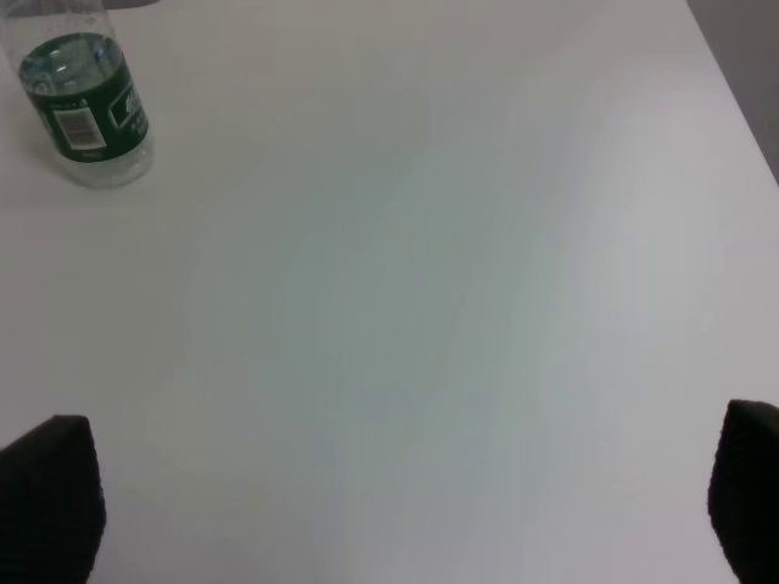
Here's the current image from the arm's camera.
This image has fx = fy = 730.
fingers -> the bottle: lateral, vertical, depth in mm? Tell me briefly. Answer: That's 170 mm left, 14 mm up and 313 mm forward.
